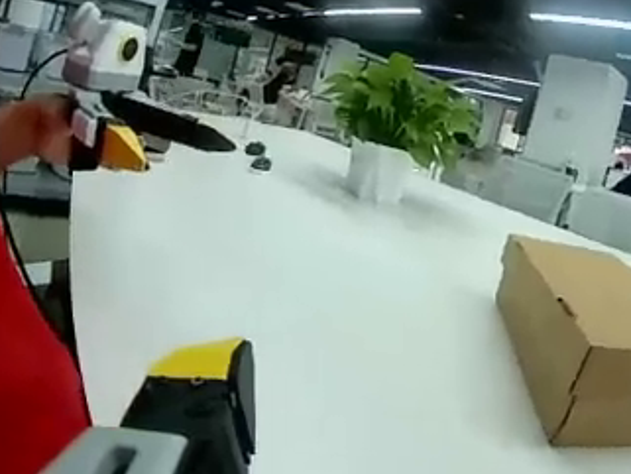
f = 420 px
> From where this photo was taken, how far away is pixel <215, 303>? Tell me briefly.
Looks like 0.375 m.
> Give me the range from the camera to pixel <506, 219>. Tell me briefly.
Its depth is about 1.005 m.
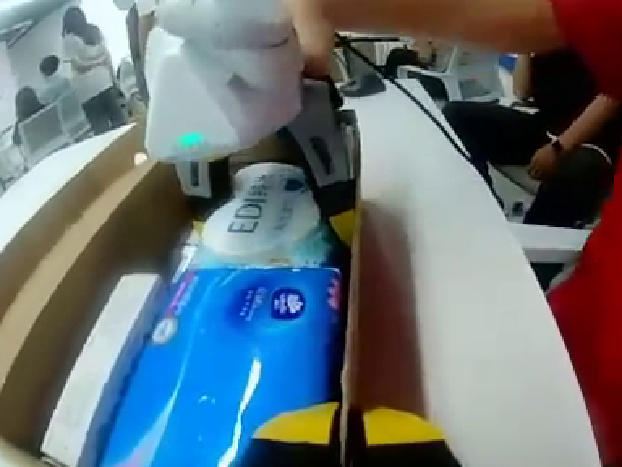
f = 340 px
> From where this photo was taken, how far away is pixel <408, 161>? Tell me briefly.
Looks like 0.371 m.
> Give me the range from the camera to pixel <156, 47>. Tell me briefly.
Its depth is about 0.120 m.
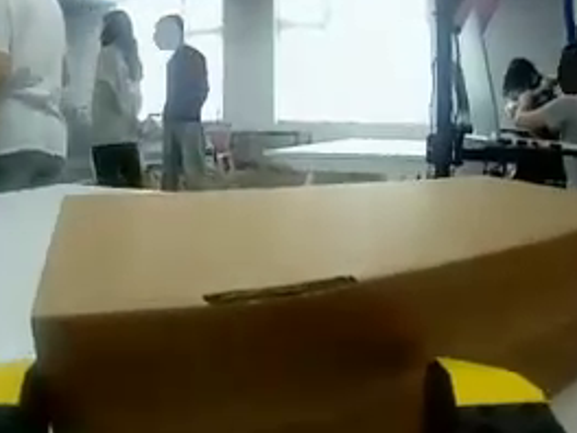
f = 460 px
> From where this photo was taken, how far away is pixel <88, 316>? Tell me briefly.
Looks like 0.086 m.
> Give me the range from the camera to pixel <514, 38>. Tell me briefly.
Its depth is about 4.017 m.
